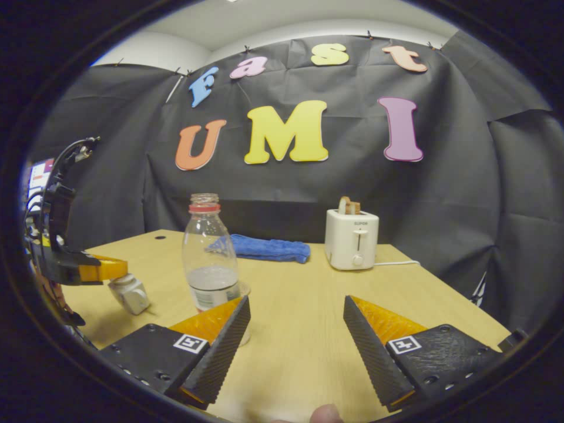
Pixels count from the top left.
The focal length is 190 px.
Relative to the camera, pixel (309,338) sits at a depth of 0.232 m.
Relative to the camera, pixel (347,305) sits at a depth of 0.126 m.
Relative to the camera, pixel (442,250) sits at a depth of 0.547 m.
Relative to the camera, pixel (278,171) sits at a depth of 0.788 m.
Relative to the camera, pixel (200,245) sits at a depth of 0.178 m.
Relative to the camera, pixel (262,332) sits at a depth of 0.247 m.
